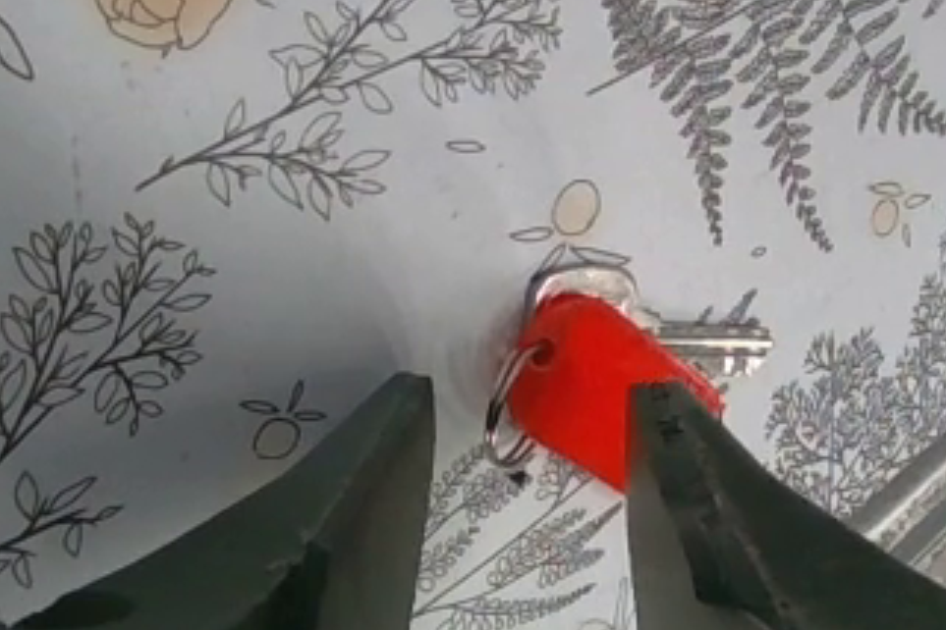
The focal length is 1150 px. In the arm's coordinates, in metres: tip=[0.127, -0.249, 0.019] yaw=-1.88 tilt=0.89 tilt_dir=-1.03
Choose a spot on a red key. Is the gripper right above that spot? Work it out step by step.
Red key: pixel (590, 357)
Spot straight below the gripper: (473, 383)
Error right in the picture ≈ 0.014 m
Error up in the picture ≈ 0.002 m
Picture right, in the arm's axes = (cos(yaw), sin(yaw)) = (cos(-1.88), sin(-1.88)) = (-0.304, -0.953)
Picture up, in the arm's axes = (-sin(yaw), cos(yaw)) = (0.953, -0.304)
Move = error right × picture right + error up × picture up = 0.014 × (-0.304, -0.953) + 0.002 × (0.953, -0.304) = (-0.002, -0.014) m
New position = tip + move = (0.127, -0.249) + (-0.002, -0.014) = (0.125, -0.263) m
Distance to move = √((-0.002)² + (-0.014)²) = 0.014 m
Lined up (within 0.02 m)? 0.014 < 0.02, so yes
